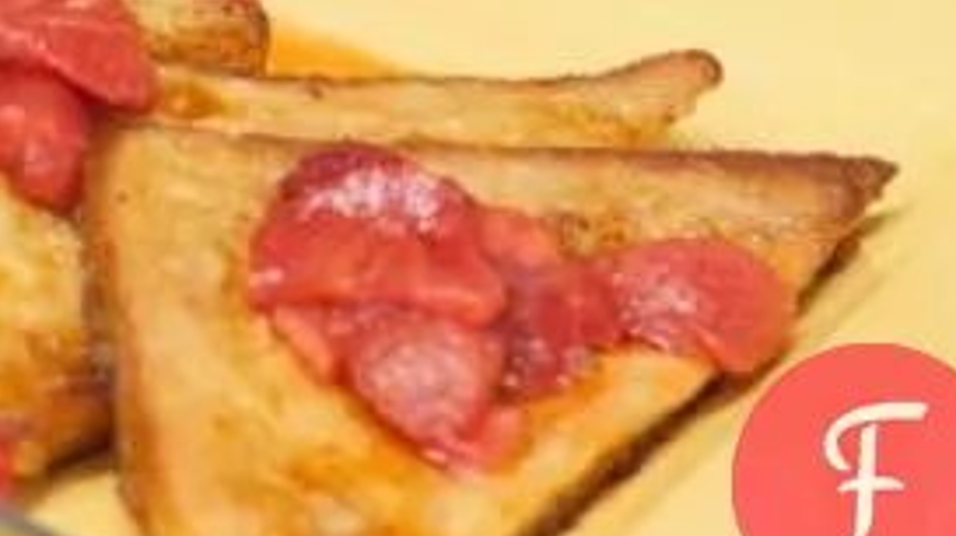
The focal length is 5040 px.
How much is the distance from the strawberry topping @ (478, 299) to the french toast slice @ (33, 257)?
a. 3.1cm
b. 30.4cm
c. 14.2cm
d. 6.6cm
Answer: d. 6.6cm
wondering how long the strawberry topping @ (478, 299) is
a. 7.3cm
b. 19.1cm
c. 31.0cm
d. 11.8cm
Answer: a. 7.3cm
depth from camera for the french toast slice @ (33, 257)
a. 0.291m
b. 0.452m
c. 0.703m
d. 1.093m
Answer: c. 0.703m
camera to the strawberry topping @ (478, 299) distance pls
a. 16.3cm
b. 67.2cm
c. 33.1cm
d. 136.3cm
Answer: b. 67.2cm
